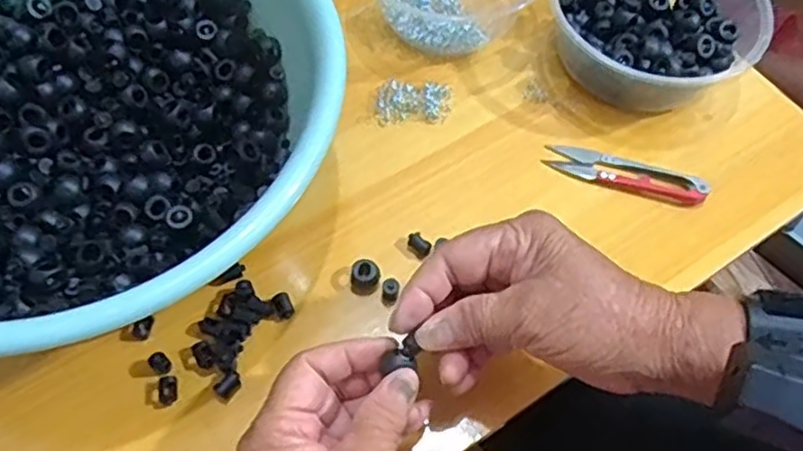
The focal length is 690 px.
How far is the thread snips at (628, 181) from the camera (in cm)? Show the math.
Endpoints: (545, 148), (710, 189)
Physical size: about 11.0 cm
Size in the image = sqrt((710 - 545)^2 + (189 - 148)^2) = 170 px
Depth = focal length * physical size / size in the image = 690 * 11.0 / 170 = 44.6 cm
